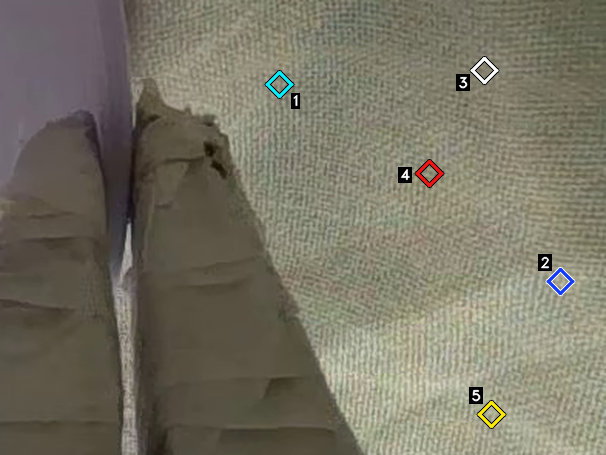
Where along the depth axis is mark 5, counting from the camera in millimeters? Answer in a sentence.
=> Mark 5 appears at a camera distance of 138 millimeters.
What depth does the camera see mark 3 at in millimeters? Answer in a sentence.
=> Mark 3 is at a depth of 115 millimeters.
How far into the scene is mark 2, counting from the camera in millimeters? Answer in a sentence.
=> The photo places mark 2 at a depth of 124 millimeters.
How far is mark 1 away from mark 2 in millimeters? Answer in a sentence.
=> The segment joining mark 1 and mark 2 has a length of 39 millimeters.
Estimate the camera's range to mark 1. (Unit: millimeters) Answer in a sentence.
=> From where the picture was taken, mark 1 is about 120 millimeters away.
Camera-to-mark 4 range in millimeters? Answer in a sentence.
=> In camera coordinates, mark 4 has a depth of 123 millimeters.
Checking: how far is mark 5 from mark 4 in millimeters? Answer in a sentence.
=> In the real scene, mark 5 and mark 4 are separated by 35 millimeters, point to point.
